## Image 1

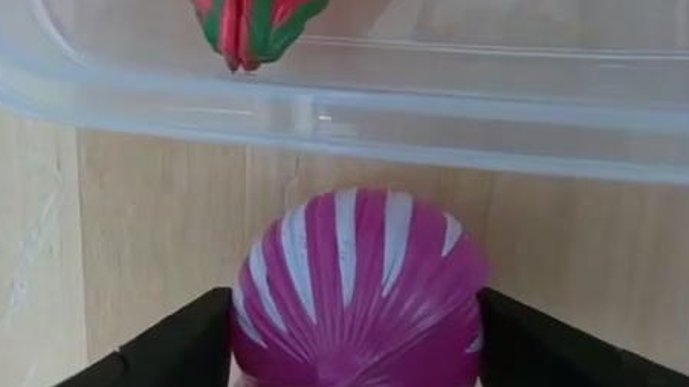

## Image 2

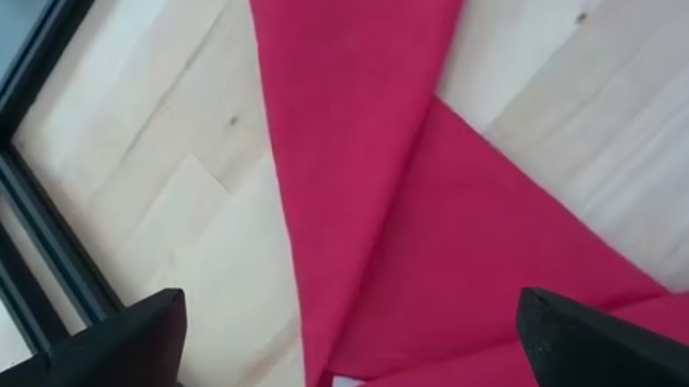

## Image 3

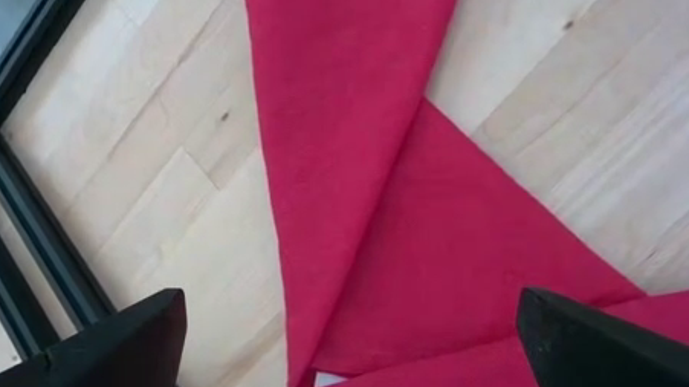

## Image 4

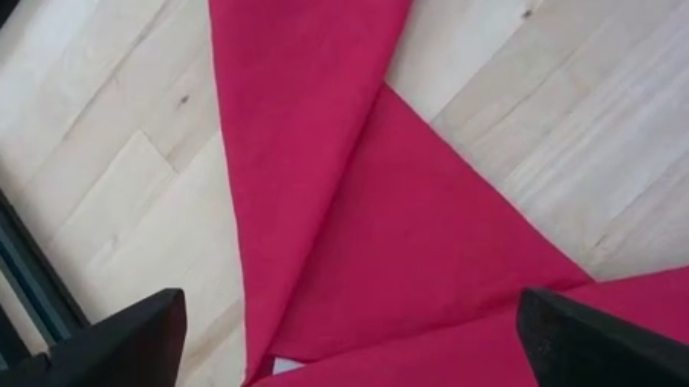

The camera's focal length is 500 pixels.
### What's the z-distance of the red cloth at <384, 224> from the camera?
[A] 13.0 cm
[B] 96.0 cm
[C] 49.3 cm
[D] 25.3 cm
[D] 25.3 cm

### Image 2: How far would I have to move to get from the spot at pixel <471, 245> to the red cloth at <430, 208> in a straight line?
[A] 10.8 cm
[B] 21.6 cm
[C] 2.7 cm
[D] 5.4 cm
[C] 2.7 cm

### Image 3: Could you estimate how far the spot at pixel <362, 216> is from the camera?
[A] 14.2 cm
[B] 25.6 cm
[B] 25.6 cm

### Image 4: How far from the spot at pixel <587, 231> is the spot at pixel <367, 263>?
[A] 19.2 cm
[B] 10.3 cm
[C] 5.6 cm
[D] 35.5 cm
[B] 10.3 cm

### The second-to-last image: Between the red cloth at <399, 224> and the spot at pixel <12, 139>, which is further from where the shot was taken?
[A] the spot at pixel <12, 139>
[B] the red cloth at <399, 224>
[A] the spot at pixel <12, 139>

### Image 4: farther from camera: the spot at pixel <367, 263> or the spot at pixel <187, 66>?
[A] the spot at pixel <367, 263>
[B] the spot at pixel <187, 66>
[B] the spot at pixel <187, 66>

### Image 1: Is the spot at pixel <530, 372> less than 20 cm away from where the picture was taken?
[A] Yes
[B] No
[A] Yes

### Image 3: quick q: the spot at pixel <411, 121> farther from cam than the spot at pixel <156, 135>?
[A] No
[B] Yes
[A] No

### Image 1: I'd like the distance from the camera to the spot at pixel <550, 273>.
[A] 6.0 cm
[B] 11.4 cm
[B] 11.4 cm

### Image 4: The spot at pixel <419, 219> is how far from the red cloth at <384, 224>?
1.8 cm

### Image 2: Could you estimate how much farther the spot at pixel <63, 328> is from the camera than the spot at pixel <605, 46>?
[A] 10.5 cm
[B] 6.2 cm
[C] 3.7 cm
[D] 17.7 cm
[A] 10.5 cm

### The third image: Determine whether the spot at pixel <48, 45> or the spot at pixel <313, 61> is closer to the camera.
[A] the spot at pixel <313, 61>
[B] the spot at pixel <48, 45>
[A] the spot at pixel <313, 61>

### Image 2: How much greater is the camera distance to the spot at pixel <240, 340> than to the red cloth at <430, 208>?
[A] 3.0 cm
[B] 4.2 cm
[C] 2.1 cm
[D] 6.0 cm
[B] 4.2 cm

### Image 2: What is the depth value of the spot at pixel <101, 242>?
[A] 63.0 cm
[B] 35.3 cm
[B] 35.3 cm

